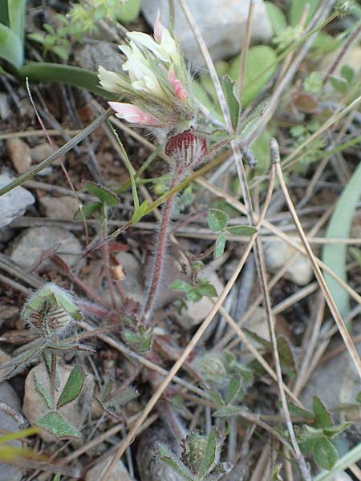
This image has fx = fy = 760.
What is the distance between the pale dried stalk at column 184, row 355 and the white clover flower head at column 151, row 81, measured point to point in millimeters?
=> 73 mm
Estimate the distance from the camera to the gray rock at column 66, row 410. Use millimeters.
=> 197 mm
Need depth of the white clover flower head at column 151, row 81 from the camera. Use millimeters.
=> 174 mm
